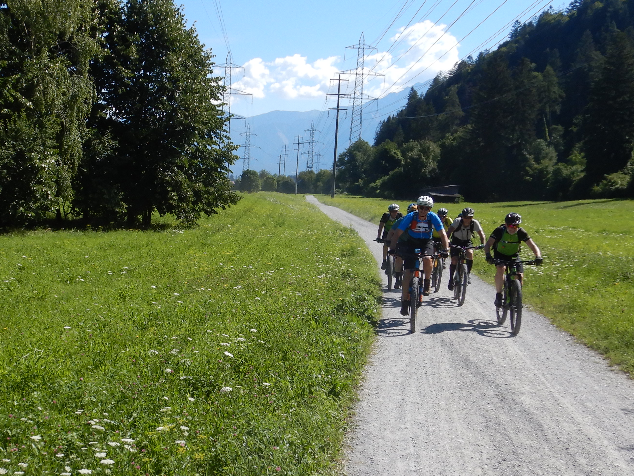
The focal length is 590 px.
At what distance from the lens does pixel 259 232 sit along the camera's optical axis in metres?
30.1

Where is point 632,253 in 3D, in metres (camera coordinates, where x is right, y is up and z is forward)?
(12.60, -0.67, 25.85)

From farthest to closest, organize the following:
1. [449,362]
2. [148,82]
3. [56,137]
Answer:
1. [148,82]
2. [56,137]
3. [449,362]

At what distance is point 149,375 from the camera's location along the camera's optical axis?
7.05 m

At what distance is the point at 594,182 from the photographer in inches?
3306

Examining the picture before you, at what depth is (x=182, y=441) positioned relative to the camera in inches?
204

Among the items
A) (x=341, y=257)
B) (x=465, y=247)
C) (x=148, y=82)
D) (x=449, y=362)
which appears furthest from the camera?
(x=148, y=82)

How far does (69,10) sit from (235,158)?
1327 cm

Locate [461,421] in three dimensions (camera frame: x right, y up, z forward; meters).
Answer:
(1.59, -2.07, 6.86)

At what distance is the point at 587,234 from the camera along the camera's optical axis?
3575 centimetres

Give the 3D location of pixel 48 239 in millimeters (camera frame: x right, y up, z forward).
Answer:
(-10312, -50, 21597)

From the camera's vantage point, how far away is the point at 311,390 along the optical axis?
720 cm

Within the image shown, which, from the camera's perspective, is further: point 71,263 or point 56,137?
point 56,137

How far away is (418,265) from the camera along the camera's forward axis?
11.6 meters

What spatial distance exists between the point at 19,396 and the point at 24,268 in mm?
8967

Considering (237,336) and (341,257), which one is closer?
(237,336)

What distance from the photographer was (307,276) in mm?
15950

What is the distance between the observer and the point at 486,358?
9612 mm

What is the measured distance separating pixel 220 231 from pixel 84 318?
19643 millimetres

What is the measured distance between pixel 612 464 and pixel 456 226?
30.1ft

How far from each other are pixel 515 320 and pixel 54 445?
8863 mm

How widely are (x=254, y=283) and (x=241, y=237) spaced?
12.5 metres

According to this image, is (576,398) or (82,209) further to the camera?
(82,209)
